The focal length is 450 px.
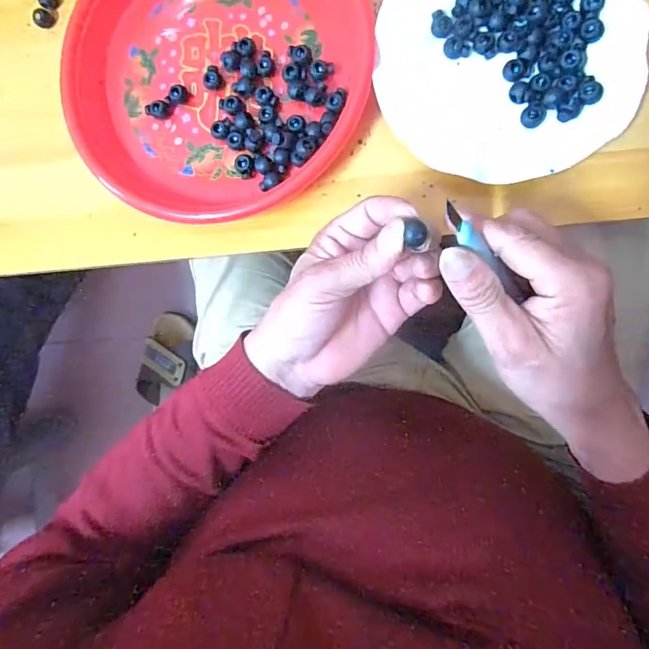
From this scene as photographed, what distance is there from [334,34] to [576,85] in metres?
0.18

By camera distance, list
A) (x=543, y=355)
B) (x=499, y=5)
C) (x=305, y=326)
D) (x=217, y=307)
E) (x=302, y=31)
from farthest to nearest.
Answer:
1. (x=217, y=307)
2. (x=302, y=31)
3. (x=499, y=5)
4. (x=305, y=326)
5. (x=543, y=355)

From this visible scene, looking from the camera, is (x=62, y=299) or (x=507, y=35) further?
(x=62, y=299)

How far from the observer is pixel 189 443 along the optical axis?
31.6 cm

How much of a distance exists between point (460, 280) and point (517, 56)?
20.0 cm

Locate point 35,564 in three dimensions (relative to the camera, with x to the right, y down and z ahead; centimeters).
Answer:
(-18.4, 15.1, 30.9)

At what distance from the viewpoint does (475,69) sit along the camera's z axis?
319 mm

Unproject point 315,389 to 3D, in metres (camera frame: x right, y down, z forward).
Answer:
(-0.005, 0.042, 0.311)

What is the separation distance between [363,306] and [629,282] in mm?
233

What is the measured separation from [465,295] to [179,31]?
13.01 inches

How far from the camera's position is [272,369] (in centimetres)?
29.3

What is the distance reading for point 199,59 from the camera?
358mm

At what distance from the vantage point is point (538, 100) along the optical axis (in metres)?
0.30

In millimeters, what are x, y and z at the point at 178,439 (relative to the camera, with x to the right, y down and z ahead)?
(-99, 76, 317)

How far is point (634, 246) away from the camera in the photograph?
341mm

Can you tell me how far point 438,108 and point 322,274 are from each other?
0.18 metres

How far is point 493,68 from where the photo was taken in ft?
1.03

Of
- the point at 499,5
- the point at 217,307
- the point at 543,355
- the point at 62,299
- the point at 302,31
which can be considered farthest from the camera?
the point at 62,299

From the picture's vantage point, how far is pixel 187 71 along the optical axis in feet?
1.18

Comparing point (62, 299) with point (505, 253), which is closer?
point (505, 253)

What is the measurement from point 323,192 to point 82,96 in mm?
221

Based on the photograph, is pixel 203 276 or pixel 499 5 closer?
pixel 499 5

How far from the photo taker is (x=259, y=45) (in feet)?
1.14
